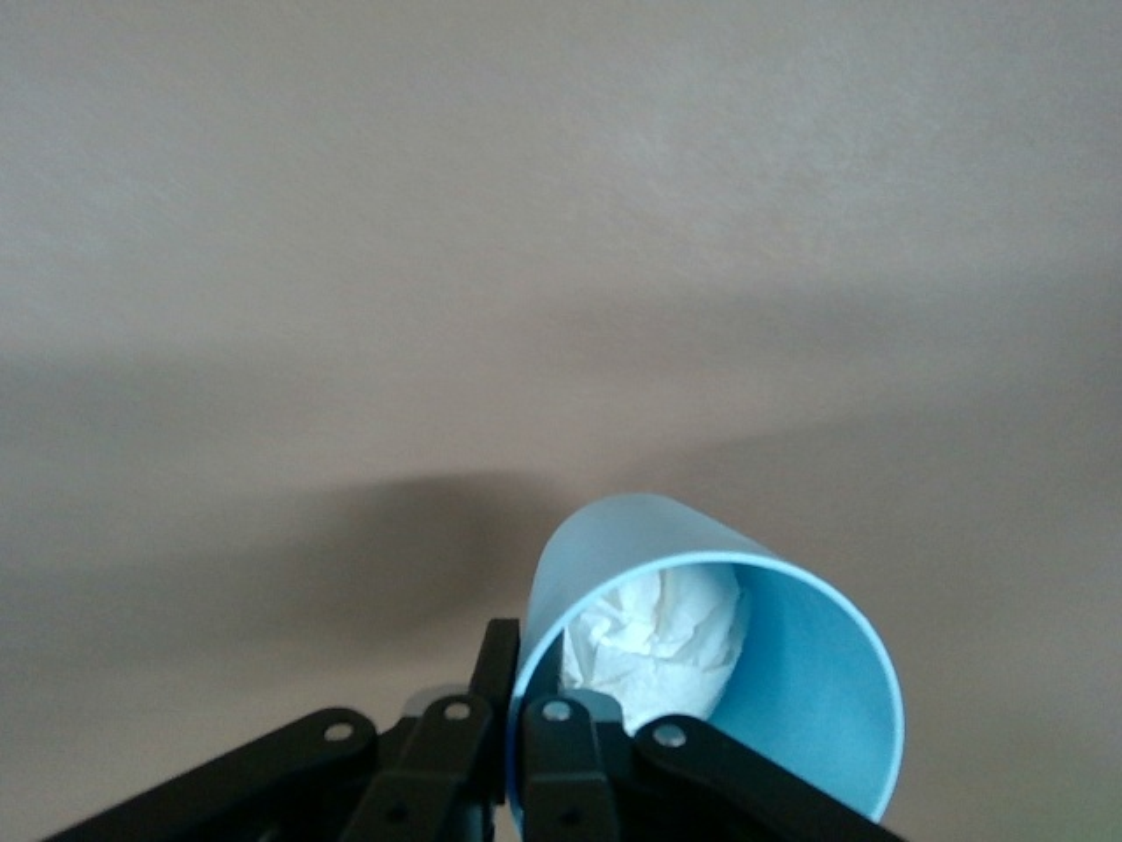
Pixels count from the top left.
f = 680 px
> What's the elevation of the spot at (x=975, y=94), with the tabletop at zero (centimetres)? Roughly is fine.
0
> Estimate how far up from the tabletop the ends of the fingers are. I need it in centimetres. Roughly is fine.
10
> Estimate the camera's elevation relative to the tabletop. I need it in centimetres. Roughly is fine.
25
